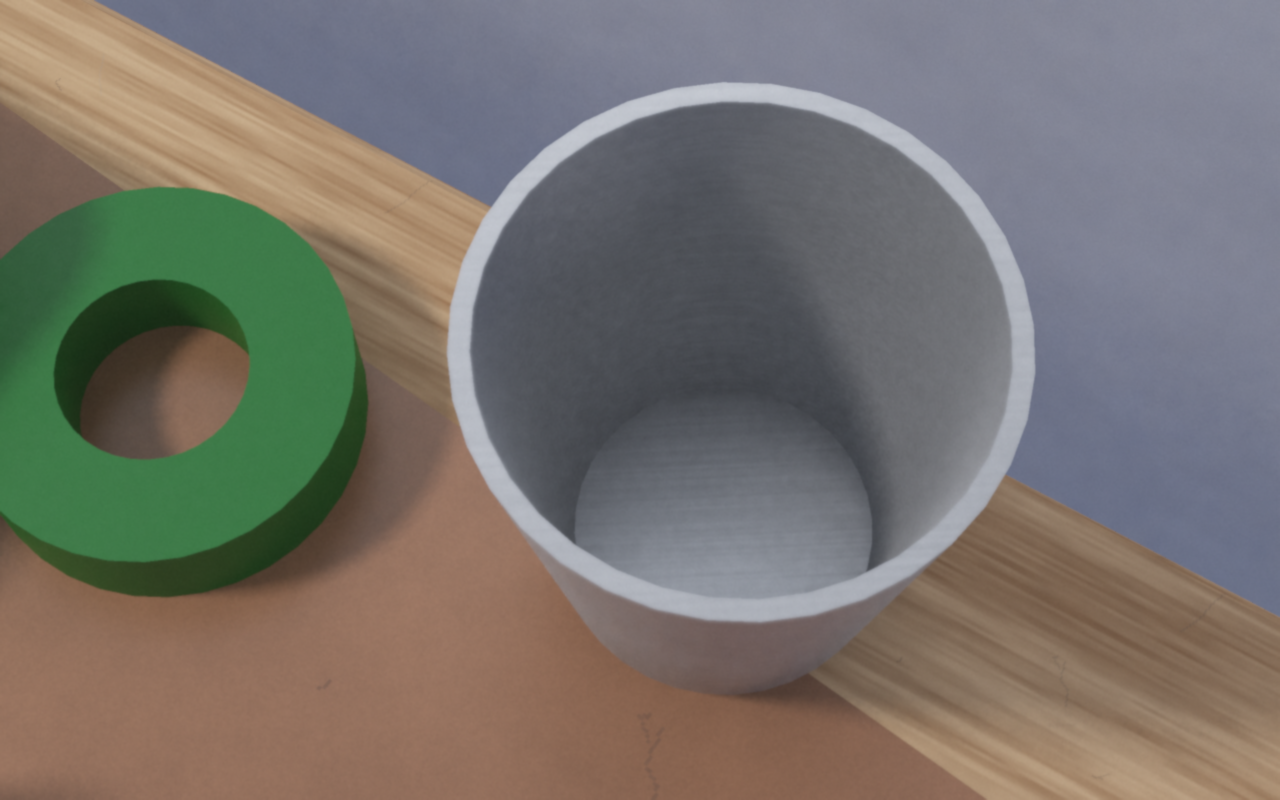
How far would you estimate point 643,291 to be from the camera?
1.178 ft

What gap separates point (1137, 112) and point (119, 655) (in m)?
0.447

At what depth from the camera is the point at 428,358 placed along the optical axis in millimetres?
397

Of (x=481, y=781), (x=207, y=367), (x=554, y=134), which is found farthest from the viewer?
(x=554, y=134)

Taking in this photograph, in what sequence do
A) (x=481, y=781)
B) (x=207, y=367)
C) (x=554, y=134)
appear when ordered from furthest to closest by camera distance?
(x=554, y=134) → (x=207, y=367) → (x=481, y=781)

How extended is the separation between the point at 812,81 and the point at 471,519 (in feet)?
1.517

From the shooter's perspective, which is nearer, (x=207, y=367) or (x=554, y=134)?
(x=207, y=367)

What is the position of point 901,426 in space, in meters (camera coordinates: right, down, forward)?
(0.041, 0.004, 0.361)

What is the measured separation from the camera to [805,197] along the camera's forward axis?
34.0cm

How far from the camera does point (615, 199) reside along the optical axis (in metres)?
0.335

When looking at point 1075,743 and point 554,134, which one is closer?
point 1075,743

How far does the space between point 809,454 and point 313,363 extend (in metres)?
0.084

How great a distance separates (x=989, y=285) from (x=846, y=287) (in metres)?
0.040

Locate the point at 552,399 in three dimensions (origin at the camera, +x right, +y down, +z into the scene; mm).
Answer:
(-14, 0, 357)

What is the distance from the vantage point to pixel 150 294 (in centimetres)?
38.7

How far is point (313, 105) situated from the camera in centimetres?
108.7

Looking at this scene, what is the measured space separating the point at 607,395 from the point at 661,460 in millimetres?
17

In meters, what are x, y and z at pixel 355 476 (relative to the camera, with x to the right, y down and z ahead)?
(-0.048, 0.013, 0.389)

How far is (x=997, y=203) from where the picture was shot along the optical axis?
0.824m

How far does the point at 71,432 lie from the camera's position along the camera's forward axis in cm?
37.2

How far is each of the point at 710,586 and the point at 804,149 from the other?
82 millimetres

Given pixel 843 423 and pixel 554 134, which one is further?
pixel 554 134

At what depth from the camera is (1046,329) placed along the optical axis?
88.7cm
